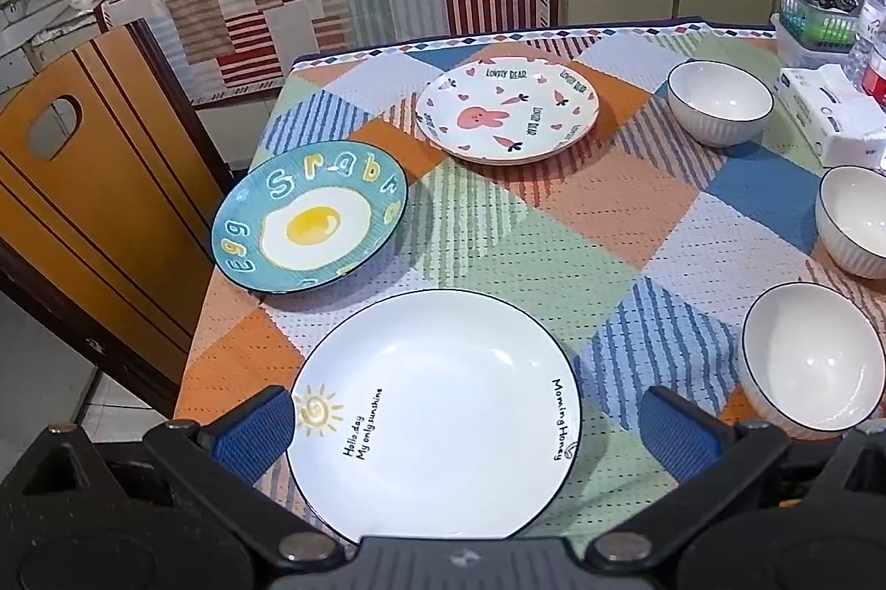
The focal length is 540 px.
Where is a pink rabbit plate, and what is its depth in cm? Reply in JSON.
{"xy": [507, 110], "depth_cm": 59.4}
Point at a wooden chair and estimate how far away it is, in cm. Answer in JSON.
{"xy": [87, 209], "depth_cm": 52.8}
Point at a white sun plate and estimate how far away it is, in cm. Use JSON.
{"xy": [433, 415], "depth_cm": 37.4}
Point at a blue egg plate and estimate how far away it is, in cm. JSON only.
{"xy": [310, 215], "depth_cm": 51.7}
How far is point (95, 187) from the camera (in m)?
0.55
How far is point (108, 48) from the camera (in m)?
0.55
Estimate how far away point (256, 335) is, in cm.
44.2
